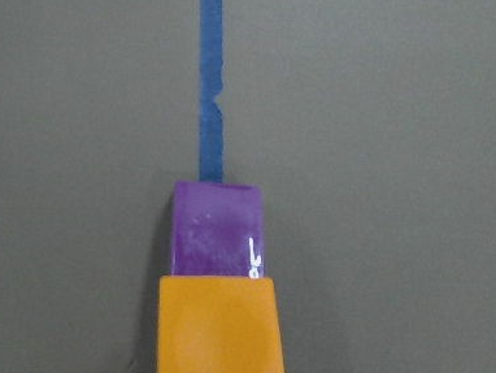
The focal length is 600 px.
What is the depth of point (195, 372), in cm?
15.6
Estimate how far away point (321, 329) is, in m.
0.225
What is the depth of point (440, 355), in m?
0.224
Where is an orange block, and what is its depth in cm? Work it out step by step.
Position in the image: (220, 348)
Endpoints: (157, 350), (281, 350)
Size in pixels = 281 − 157 = 124 px
Physical size ≈ 3.3 cm
Distance from the camera = focal length × physical size / size in pixels = 600 × 3.3 / 124 = 16.0 cm
